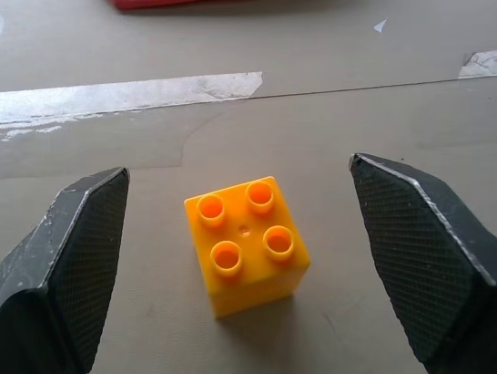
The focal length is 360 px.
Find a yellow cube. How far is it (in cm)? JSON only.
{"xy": [246, 242], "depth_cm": 10.3}
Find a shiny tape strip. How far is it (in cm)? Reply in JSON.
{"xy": [81, 100], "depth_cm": 18.7}
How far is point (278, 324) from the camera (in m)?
0.118
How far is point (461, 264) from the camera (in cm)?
5.9
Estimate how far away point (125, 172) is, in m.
0.101
